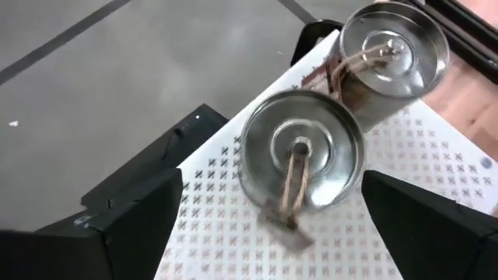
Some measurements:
Prompt: Is the gripper to the left of the silver tin located at (298, 117) in the image?
A: Yes B: No
Response: A: Yes

Prompt: How far past the fingertips, in the pointing direction, is the silver tin located at (298, 117)?
A: 2.3 cm B: 5.1 cm
Response: B: 5.1 cm

